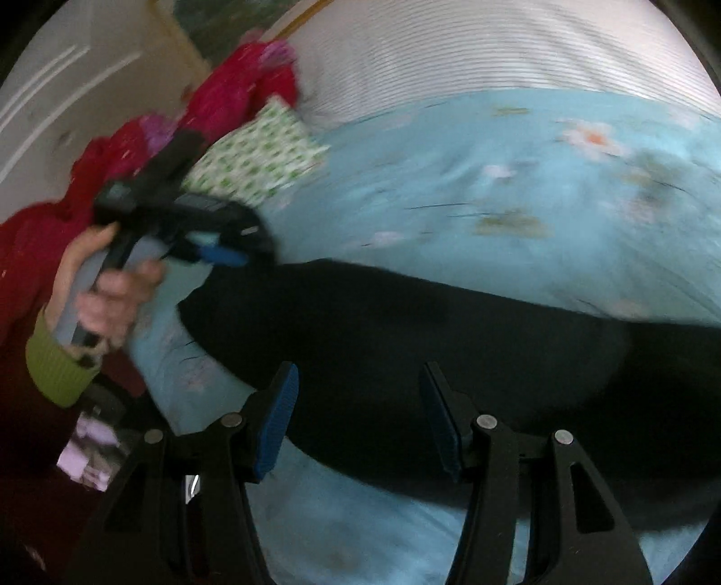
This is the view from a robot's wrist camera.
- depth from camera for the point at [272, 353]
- around 236 mm
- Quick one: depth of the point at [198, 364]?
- around 281 mm
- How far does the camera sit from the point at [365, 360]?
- around 190 mm
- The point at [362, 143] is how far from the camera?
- around 527 mm
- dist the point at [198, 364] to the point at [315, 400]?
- around 184 mm
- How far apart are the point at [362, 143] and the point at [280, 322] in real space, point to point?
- around 454 mm
